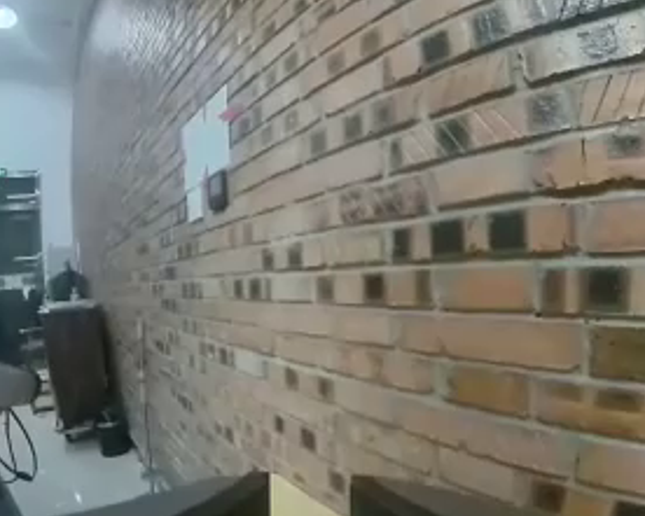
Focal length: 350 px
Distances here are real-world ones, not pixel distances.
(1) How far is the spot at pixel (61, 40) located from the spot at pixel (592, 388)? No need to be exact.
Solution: about 7.1 m
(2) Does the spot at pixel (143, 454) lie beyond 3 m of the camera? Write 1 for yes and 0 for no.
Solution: 0
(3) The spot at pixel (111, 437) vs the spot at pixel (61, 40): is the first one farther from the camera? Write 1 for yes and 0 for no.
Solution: 0
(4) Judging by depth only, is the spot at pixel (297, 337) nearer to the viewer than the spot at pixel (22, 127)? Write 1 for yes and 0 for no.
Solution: 1
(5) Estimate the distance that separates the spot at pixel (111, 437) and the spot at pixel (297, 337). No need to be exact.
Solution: about 2.4 m
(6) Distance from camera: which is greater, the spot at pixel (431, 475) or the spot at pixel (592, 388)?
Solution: the spot at pixel (431, 475)
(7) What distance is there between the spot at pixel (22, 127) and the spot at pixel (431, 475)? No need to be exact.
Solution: about 6.5 m
